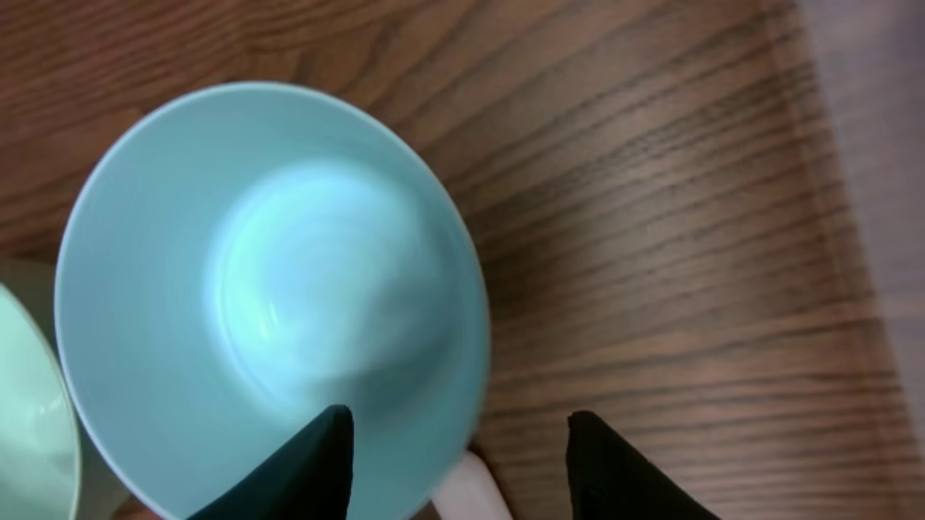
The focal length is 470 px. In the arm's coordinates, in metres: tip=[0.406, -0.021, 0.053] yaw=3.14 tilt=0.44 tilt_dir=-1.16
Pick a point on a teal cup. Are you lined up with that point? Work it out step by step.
Teal cup: pixel (270, 286)
Spot straight below the gripper: (495, 355)
Gap right in the image ≈ -0.080 m
Gap up in the image ≈ 0.021 m
Image right, in the arm's axes = (cos(yaw), sin(yaw)) = (cos(3.14), sin(3.14)) = (-1.000, 0.002)
Image up, in the arm's axes = (-sin(yaw), cos(yaw)) = (-0.002, -1.000)
Move = gap right * image right + gap up * image up = -0.080 * (-1.000, 0.002) + 0.021 * (-0.002, -1.000) = (0.080, -0.021) m
New position = tip + move = (0.406, -0.021) + (0.080, -0.021) = (0.486, -0.042) m
Distance to move = sqrt(0.080^2 + (-0.021)^2) = 0.083 m
Lined up (within 0.02 m)? 0.083 >= 0.02, so no
